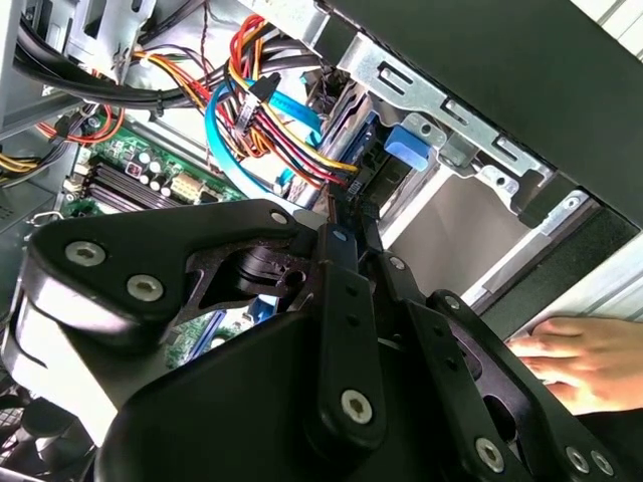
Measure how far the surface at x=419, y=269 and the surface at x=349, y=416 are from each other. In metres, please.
I get 0.219m.
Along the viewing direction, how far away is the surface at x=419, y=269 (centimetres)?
27.1cm from the camera.
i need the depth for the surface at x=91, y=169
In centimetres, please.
Looks like 30.3cm.
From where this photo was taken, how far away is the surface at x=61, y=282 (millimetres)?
Somewhere near 63mm.
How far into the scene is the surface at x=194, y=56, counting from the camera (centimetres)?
The depth is 26.7cm.
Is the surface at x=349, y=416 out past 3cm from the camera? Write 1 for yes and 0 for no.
1
